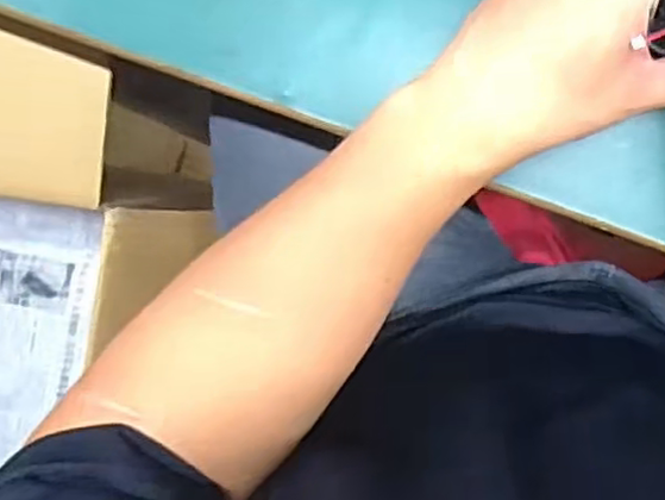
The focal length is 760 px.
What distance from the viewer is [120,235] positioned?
1.815 feet

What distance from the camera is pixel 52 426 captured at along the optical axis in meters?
0.347

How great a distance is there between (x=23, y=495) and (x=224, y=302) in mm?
99

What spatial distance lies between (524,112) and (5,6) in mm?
271

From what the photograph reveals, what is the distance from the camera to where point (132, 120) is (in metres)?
0.874

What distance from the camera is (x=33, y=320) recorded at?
0.700 m

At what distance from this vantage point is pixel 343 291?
33.8 cm

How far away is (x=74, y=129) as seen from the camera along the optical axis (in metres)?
0.527

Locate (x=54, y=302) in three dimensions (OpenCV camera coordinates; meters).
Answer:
(-0.226, 0.040, 0.695)

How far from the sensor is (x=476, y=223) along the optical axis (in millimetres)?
556

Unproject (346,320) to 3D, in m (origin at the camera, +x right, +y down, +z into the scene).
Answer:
(0.008, 0.030, 0.348)

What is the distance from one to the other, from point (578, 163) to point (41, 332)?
1.637 ft

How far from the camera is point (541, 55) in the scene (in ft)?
0.974

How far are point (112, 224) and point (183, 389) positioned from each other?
24.3cm

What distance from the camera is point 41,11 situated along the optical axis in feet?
1.323

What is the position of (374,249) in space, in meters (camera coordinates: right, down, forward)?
(0.019, -0.001, 0.334)
